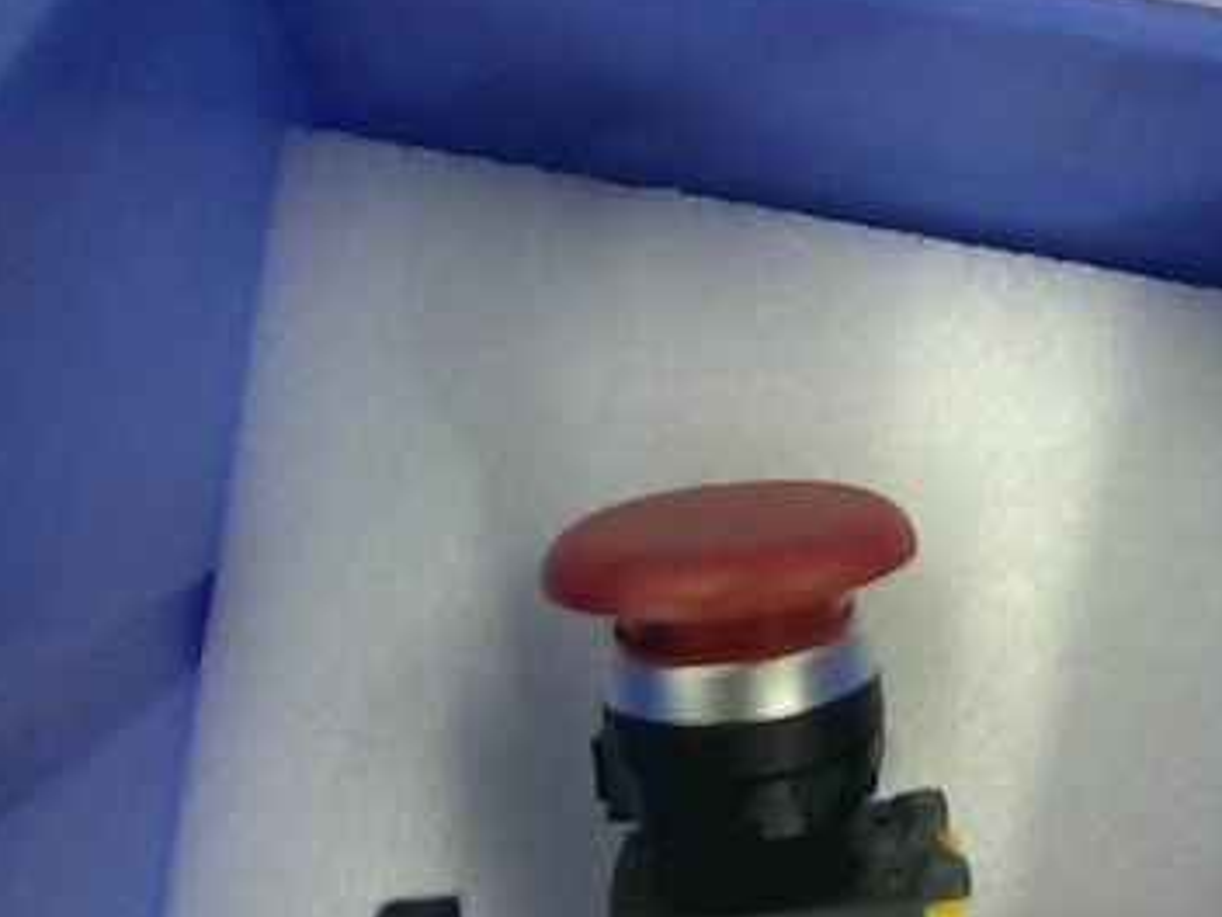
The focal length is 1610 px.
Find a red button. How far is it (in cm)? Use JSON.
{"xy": [713, 574], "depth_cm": 15.6}
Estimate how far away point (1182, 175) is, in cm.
17.1
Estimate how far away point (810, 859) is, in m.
0.162
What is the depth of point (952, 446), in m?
0.190
